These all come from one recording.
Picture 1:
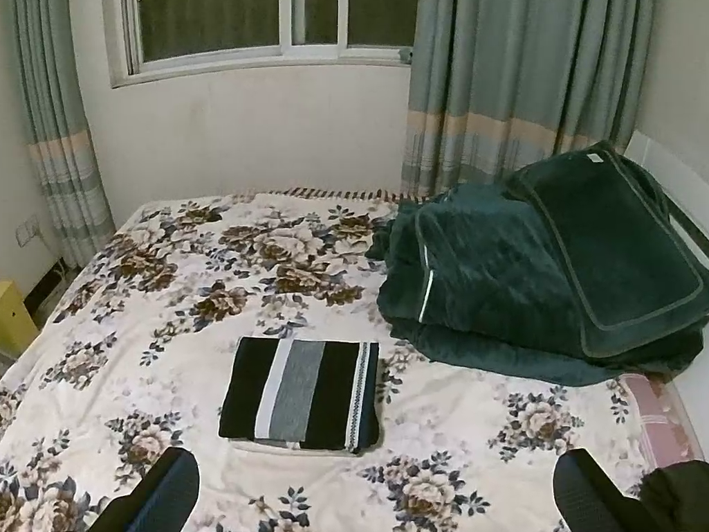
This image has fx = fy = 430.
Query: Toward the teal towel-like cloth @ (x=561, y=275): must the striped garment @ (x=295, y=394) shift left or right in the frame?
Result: Right.
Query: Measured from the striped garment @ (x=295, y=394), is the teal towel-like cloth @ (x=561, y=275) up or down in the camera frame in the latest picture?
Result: Up.
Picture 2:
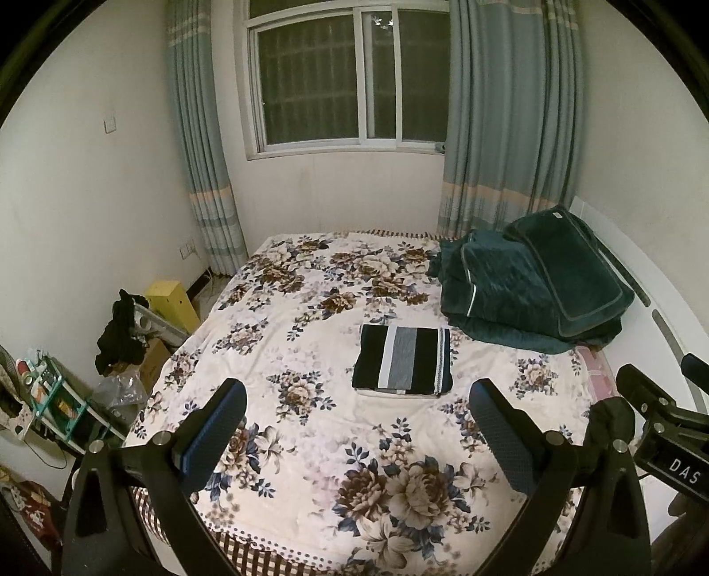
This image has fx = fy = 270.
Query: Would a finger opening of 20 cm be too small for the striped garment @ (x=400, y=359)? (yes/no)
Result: Yes.
